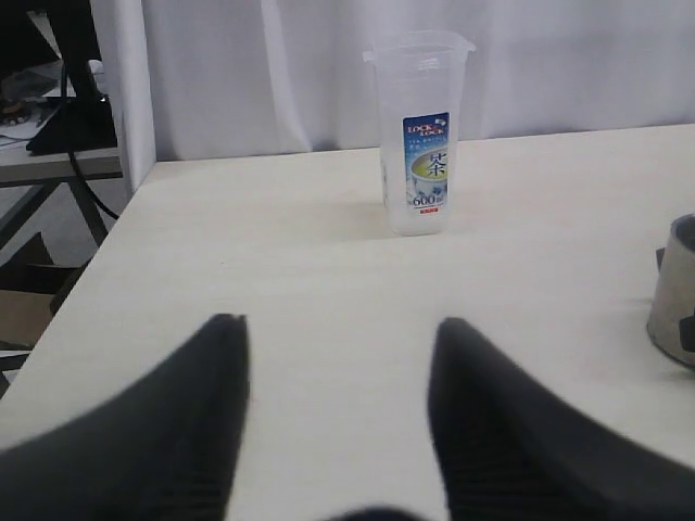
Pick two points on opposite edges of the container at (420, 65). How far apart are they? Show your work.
True size ~ 17.7 cm
Edges: (416, 31), (443, 228)
Apparent size = sqrt((443 - 416)**2 + (228 - 31)**2) = 199 px
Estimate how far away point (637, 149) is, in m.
0.620
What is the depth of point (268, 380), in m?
0.364
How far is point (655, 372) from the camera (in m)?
0.346
